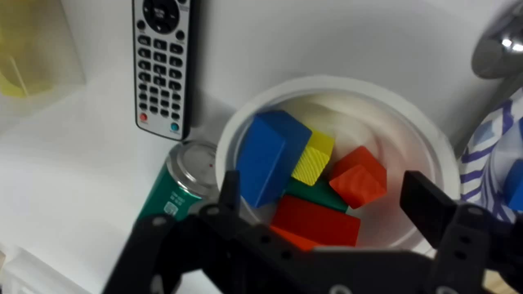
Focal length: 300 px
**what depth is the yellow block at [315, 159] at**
Somewhere near 0.206 m.

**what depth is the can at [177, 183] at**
Somewhere near 0.224 m.

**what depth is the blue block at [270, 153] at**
Somewhere near 0.177 m.

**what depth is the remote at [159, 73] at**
Somewhere near 0.231 m.

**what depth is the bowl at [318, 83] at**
Somewhere near 0.177 m.

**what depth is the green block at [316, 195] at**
Somewhere near 0.217 m.

